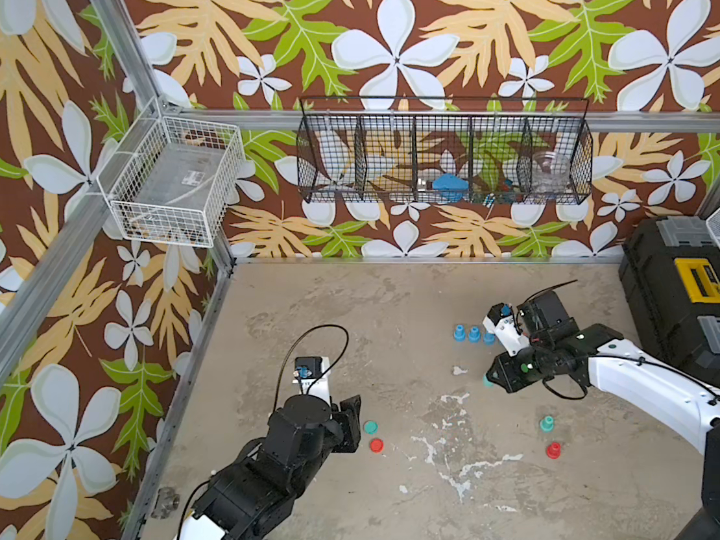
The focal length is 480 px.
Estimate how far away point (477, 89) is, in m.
0.918
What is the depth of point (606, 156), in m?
1.032
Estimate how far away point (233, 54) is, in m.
0.865
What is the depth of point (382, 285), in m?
1.184
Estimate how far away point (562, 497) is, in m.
0.865
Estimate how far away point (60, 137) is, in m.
0.701
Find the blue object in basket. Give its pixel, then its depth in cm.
(451, 185), 96.5 cm
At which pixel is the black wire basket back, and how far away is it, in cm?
(446, 151), 103.4 cm
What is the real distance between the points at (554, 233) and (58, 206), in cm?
101.2
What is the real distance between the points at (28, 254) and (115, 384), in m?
0.274
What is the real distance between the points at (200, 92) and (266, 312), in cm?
47.9
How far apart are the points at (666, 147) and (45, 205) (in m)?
1.124
